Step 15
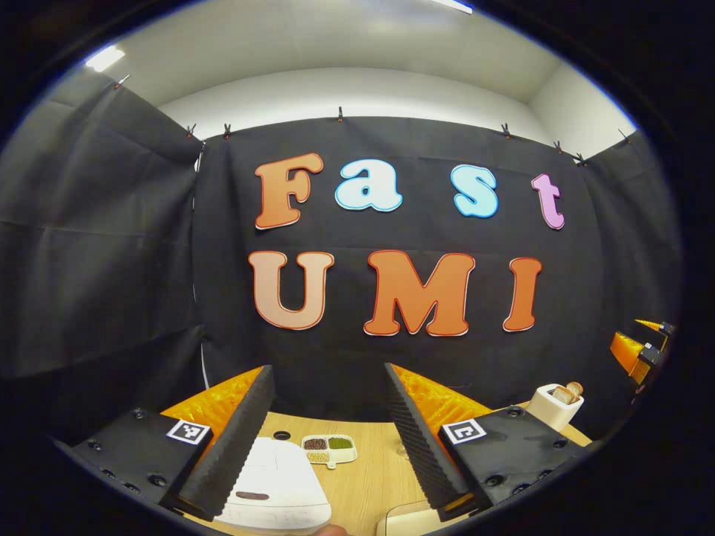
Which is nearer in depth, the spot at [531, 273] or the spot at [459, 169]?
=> spot at [531, 273]
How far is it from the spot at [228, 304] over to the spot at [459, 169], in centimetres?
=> 112.5
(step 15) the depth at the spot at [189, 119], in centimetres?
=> 88.1
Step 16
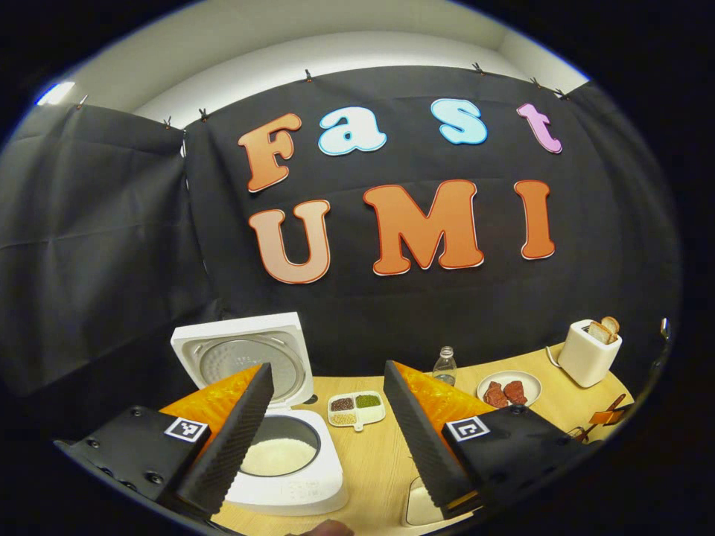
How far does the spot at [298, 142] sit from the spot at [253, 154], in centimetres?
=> 20.2
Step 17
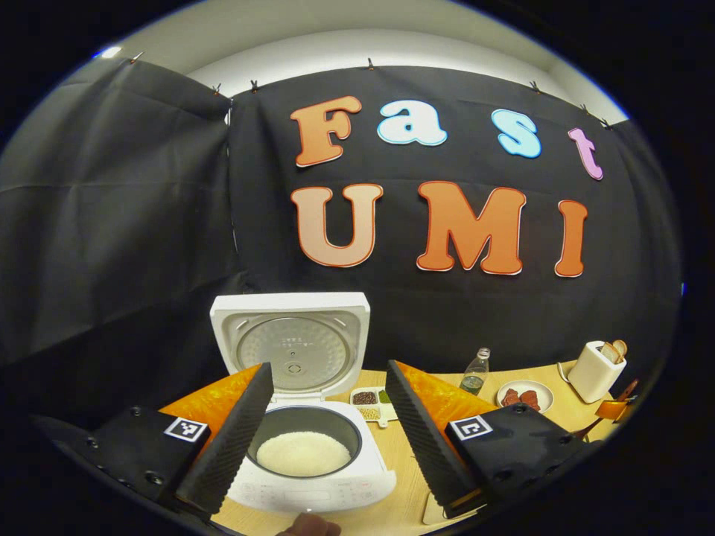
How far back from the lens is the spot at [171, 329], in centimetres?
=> 56.1
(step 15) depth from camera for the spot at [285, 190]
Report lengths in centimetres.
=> 85.0
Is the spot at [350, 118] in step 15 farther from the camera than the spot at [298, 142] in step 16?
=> Yes.
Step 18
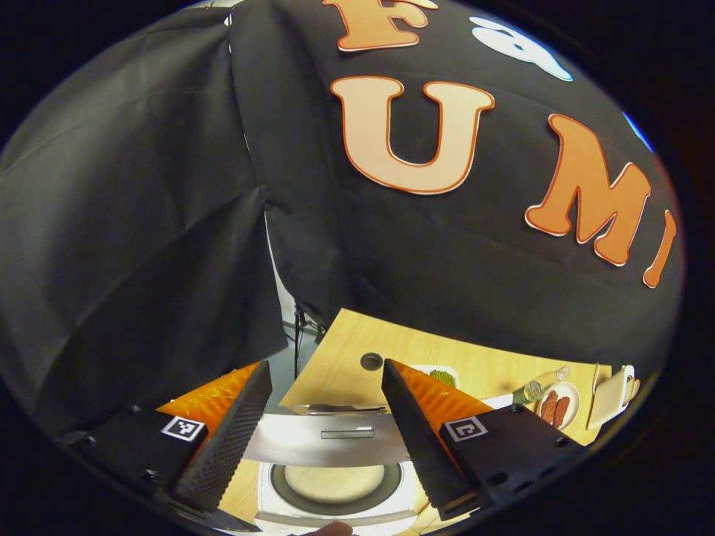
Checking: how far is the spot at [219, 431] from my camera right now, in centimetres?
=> 5.9
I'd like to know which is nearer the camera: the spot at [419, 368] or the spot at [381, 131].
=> spot at [381, 131]
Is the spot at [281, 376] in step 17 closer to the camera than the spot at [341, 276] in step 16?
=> Yes.
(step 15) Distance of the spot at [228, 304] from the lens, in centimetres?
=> 88.3
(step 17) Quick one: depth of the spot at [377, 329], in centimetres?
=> 81.7
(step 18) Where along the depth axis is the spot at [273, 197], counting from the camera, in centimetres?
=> 69.2
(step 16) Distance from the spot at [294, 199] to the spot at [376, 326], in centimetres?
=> 58.6
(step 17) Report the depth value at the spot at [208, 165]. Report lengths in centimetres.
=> 71.9
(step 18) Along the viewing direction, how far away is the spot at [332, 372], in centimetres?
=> 51.2
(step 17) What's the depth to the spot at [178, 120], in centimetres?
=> 51.9
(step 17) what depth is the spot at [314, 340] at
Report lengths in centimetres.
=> 36.1
